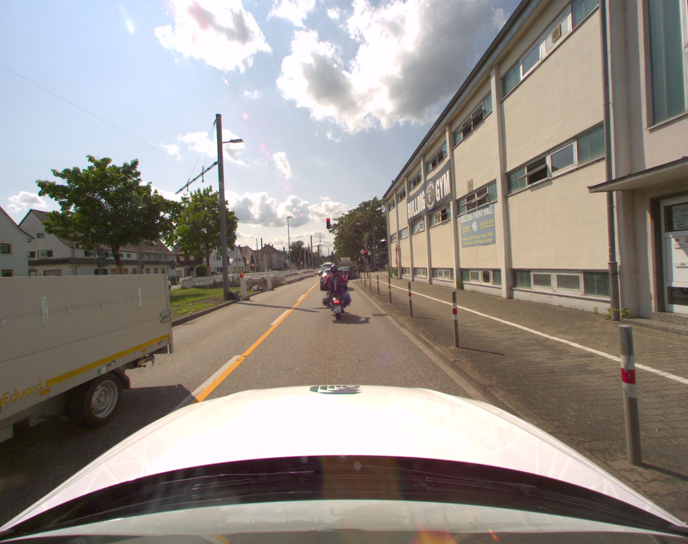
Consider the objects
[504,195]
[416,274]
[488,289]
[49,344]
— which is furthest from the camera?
[416,274]

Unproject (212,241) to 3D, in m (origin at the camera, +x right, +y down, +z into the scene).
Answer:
(-16.00, -3.61, 36.37)

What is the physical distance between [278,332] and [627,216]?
7799 mm

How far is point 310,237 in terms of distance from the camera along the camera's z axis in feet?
230

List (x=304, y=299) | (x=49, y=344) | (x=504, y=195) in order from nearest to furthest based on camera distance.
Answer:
1. (x=49, y=344)
2. (x=504, y=195)
3. (x=304, y=299)

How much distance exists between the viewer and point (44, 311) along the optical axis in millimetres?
2462

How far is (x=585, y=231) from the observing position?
24.9ft

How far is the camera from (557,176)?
834 centimetres

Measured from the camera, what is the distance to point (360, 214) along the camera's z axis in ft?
211

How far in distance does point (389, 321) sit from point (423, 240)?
43.2 ft

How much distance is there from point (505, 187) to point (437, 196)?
6.59m

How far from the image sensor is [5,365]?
7.78 ft

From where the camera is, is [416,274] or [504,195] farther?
[416,274]

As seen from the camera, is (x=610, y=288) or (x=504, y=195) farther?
(x=504, y=195)

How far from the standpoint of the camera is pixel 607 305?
703 centimetres

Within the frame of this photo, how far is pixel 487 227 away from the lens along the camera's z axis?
12084 millimetres

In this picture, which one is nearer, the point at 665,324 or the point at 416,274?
the point at 665,324

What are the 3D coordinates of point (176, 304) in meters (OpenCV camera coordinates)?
(-2.51, 0.48, 4.48)

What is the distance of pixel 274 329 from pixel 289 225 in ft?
118

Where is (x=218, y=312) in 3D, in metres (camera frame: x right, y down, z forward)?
(-5.22, 1.63, 12.54)

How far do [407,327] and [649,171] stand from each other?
5.13 m

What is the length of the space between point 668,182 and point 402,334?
5.51m

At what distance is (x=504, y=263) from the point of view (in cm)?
1086
